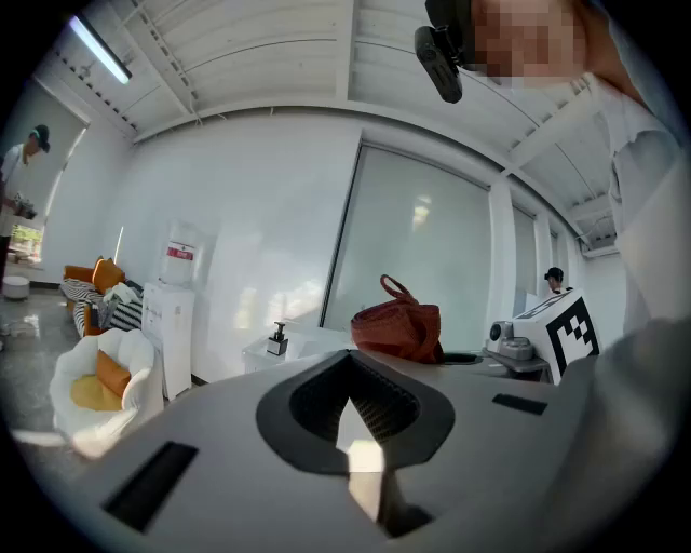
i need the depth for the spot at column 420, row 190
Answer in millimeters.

Maybe 1423mm.

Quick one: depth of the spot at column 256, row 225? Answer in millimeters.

Estimated at 1112mm.

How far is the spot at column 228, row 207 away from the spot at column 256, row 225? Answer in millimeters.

Roughly 337mm in a straight line.

